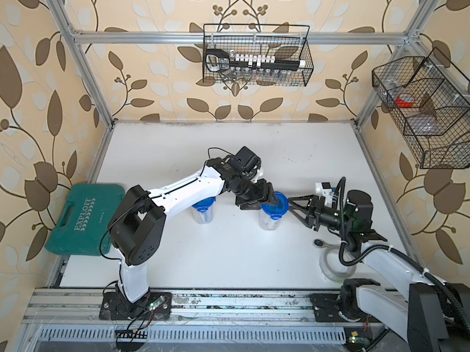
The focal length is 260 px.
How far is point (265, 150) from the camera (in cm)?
113.0
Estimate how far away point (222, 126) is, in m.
1.222
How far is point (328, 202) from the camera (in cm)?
78.0
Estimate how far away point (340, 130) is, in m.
1.198
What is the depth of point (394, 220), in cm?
93.7
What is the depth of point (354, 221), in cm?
67.1
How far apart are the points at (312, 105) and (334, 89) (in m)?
0.114
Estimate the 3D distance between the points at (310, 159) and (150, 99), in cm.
73.9
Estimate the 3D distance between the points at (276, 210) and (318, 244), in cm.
20.1
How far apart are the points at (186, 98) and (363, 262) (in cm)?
87.6
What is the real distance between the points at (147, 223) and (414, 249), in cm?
93.7
